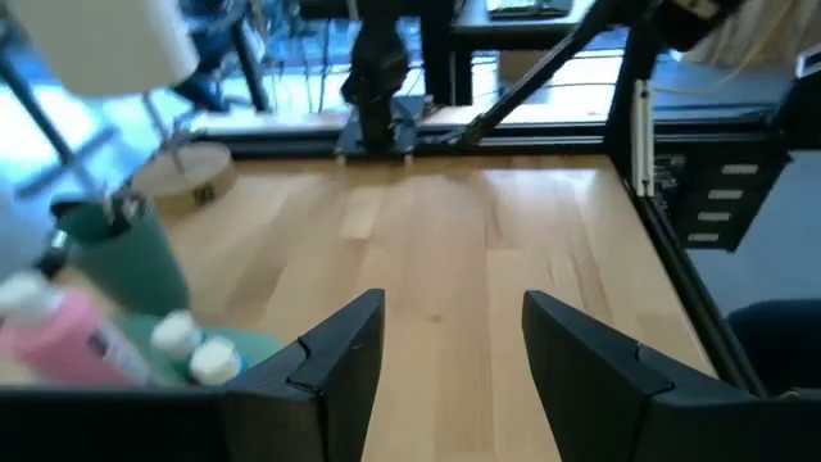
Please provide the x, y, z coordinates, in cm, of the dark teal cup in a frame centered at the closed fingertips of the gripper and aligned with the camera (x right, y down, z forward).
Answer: (-26.6, 0.5, 25.6)
